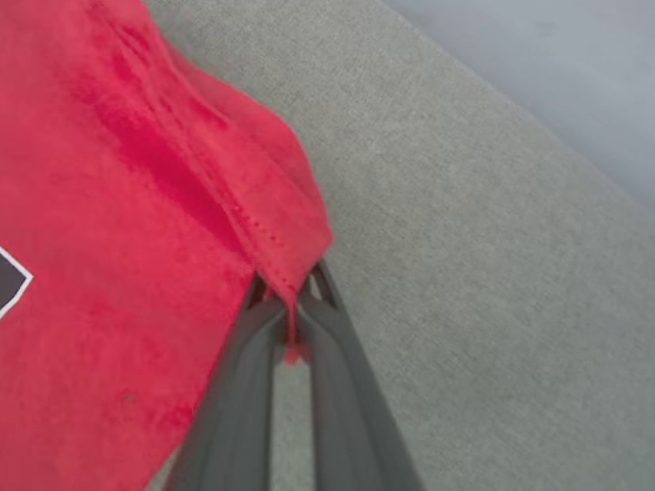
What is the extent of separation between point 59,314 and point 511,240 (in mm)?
224

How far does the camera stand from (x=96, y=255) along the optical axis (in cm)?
15.9

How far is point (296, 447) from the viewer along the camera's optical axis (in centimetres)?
16.9

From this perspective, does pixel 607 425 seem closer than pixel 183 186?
No

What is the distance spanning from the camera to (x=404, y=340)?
0.609ft

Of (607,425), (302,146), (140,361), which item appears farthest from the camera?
(607,425)

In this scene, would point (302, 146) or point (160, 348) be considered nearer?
point (160, 348)

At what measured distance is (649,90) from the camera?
13.13 inches

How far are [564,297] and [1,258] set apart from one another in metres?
0.277

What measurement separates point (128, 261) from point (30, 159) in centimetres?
6.6

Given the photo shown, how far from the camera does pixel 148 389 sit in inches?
6.16

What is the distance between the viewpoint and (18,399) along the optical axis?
0.474 ft

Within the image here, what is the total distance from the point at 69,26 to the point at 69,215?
0.093m

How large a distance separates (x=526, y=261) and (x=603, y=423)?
94 mm

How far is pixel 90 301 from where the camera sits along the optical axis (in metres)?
0.156

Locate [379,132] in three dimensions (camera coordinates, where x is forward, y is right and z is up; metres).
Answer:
(0.199, 0.027, 0.060)

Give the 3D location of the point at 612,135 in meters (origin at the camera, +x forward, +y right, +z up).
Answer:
(0.393, 0.285, 0.111)

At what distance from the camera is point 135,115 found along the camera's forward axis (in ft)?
0.538

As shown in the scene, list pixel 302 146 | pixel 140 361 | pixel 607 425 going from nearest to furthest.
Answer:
pixel 140 361 → pixel 302 146 → pixel 607 425

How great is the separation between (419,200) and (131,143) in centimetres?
14.5

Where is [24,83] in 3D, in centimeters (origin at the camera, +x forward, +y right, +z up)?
(15.8, -14.4, 7.7)

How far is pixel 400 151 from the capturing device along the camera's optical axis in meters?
0.200
